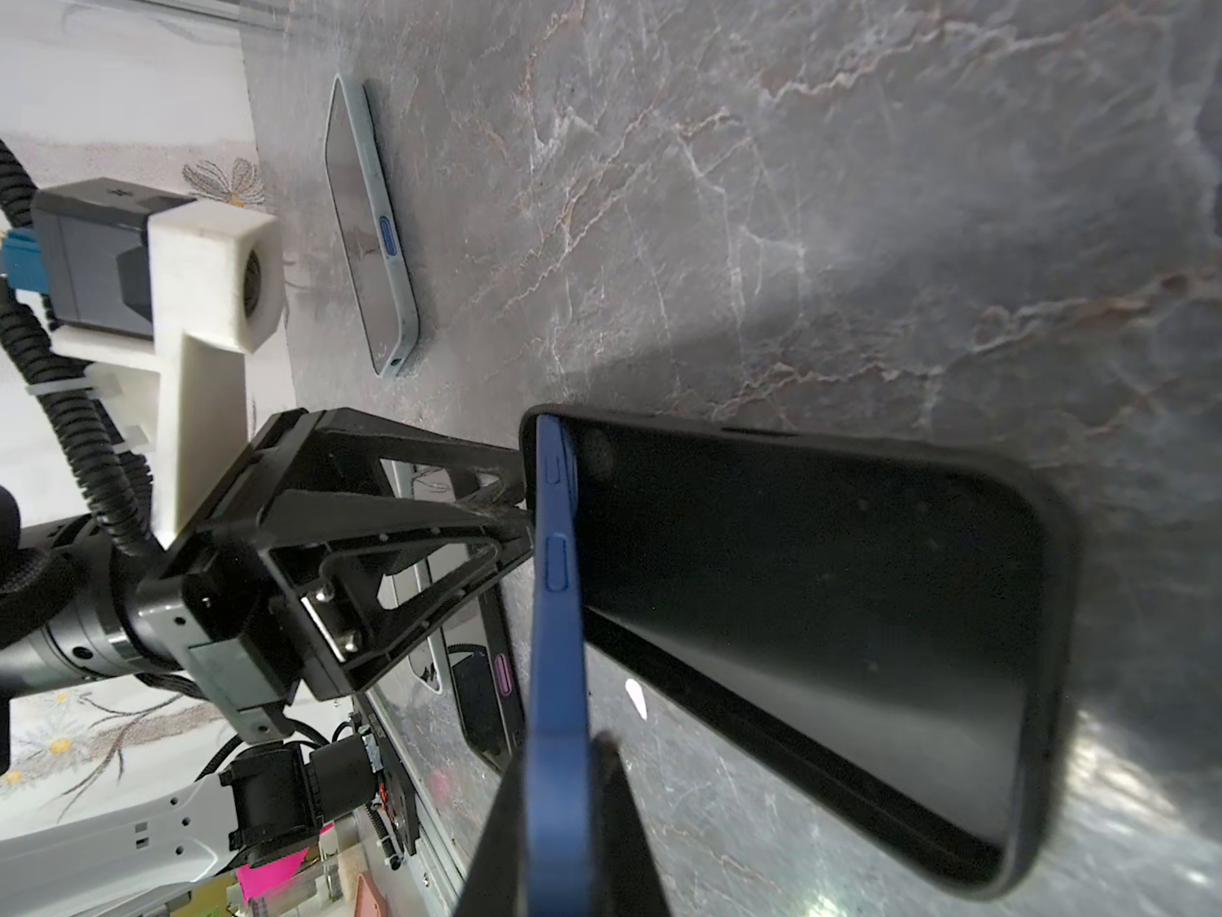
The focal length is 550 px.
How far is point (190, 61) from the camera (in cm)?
65.7
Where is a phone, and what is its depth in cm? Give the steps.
Location: (376, 262)
Opposite edges: (334, 85), (400, 366)
Apparent size = √((400 − 334)² + (366 − 85)²) = 289 px
True size ≈ 15.5 cm
Distance from the camera = focal length × true size / apparent size = 550 × 15.5 / 289 = 29.5 cm
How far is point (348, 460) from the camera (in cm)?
20.6
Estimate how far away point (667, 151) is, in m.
0.136
